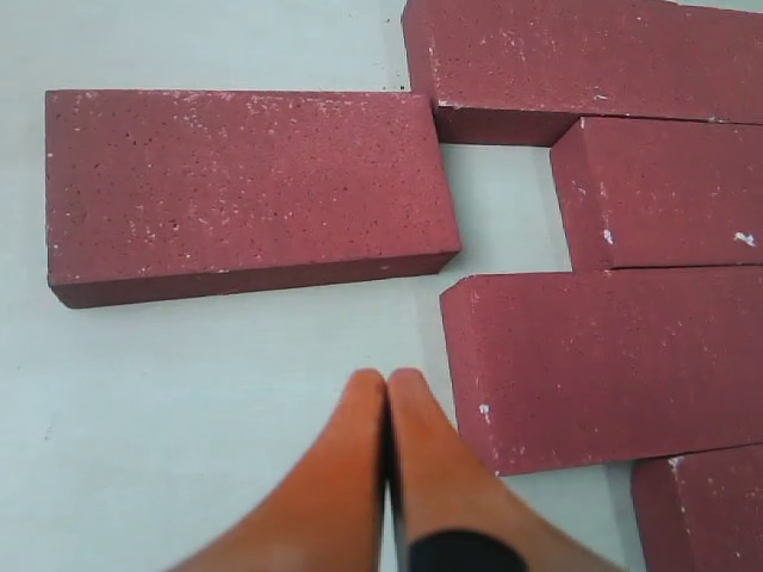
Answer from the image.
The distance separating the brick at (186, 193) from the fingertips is 26 centimetres.
